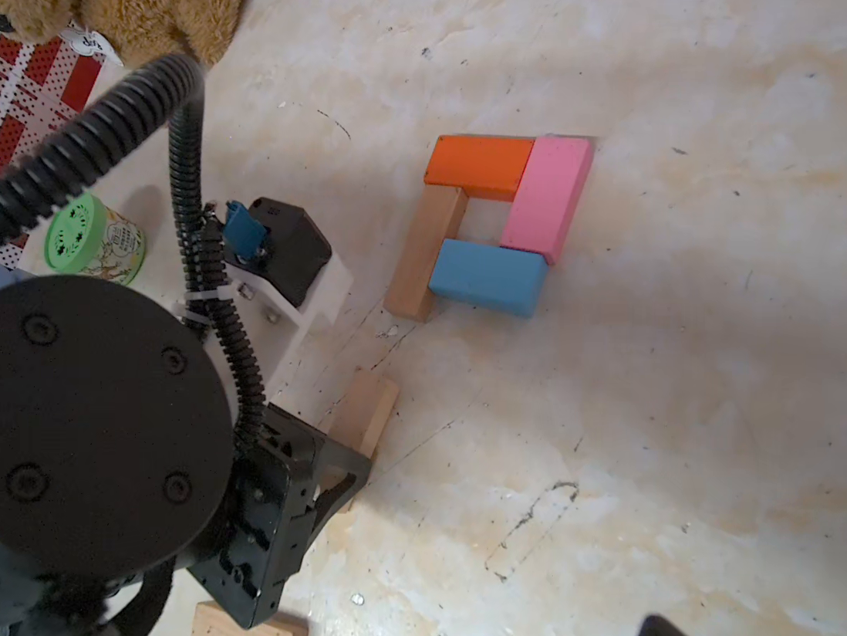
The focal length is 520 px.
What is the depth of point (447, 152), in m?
0.31
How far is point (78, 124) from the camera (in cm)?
9.8
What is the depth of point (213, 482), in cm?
11.2
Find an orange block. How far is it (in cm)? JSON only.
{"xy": [480, 166], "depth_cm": 29.5}
